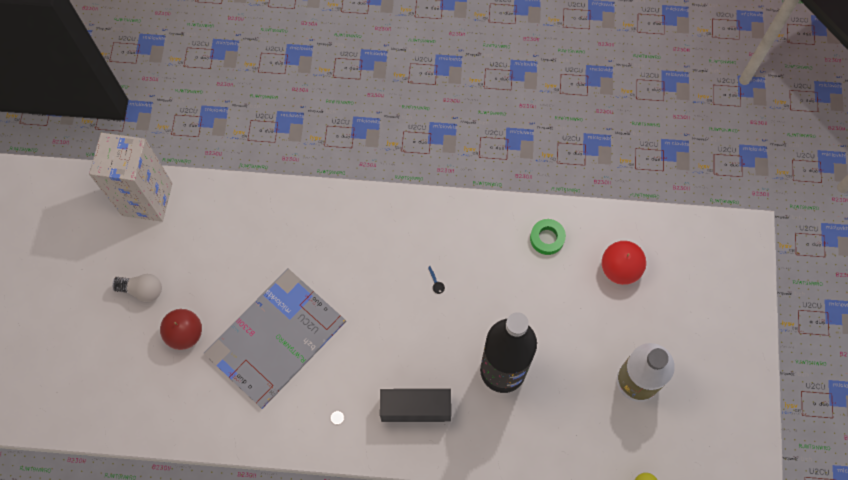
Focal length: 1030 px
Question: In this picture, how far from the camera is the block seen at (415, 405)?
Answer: 162 centimeters.

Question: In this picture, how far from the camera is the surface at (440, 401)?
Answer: 162 centimeters.

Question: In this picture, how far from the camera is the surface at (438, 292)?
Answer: 174 centimeters.

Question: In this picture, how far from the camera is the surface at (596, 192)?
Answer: 265 centimeters.

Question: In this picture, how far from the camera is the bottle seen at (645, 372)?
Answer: 156 centimeters.

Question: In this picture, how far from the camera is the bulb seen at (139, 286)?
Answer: 170 centimeters.

